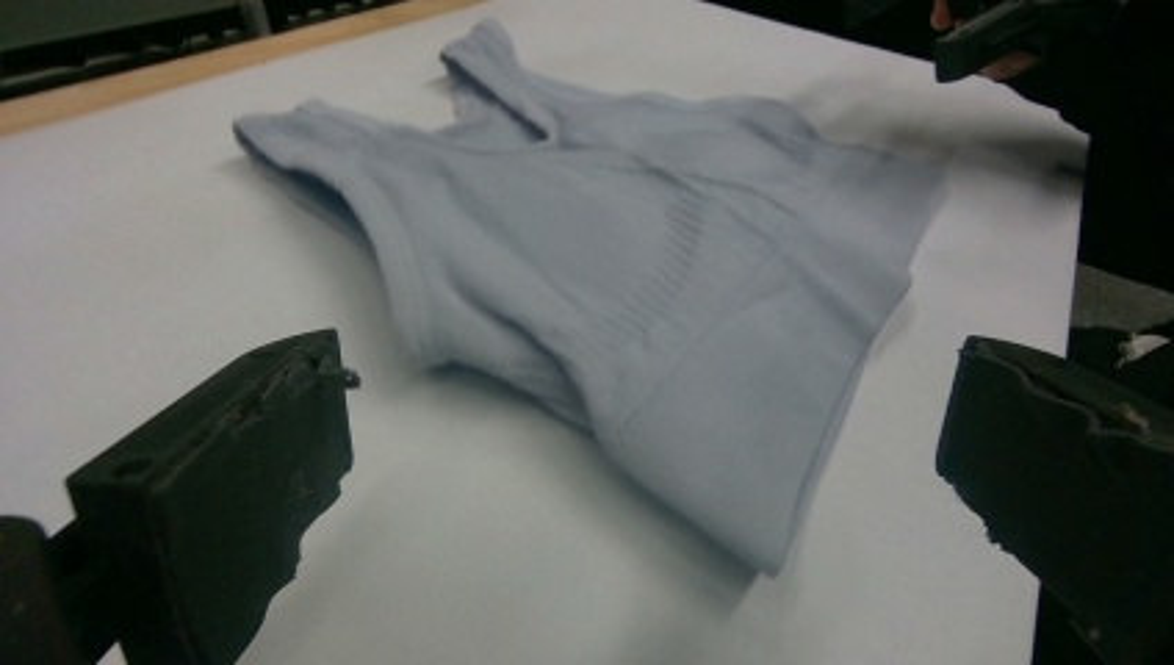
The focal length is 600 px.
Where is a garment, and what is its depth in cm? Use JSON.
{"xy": [640, 250], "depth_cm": 23.8}
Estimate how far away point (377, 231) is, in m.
0.223
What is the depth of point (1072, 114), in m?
0.393
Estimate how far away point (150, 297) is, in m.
0.246
